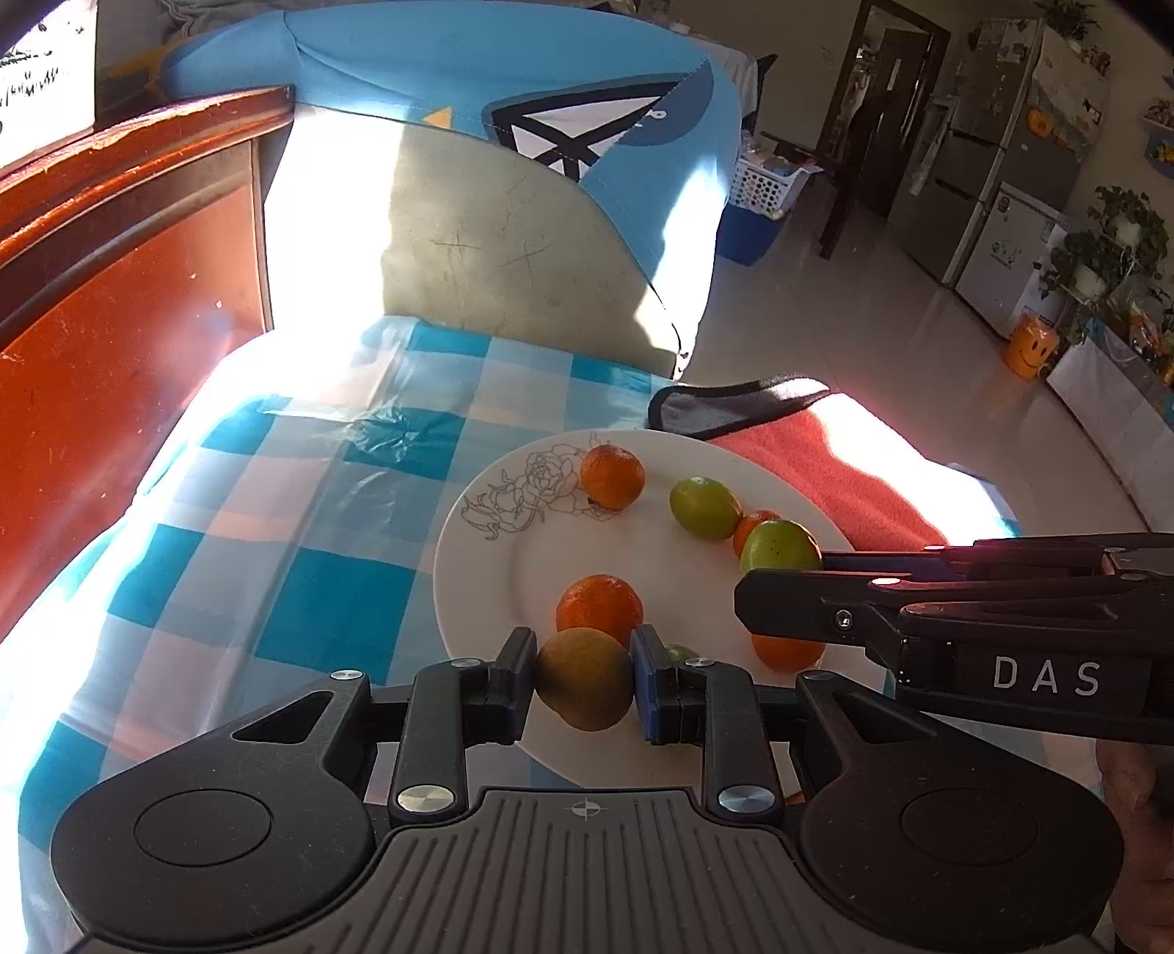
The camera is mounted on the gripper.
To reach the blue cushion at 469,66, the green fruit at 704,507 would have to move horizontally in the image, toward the left.
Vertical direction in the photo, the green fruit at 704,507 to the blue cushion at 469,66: up.
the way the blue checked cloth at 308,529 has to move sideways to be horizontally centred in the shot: right.
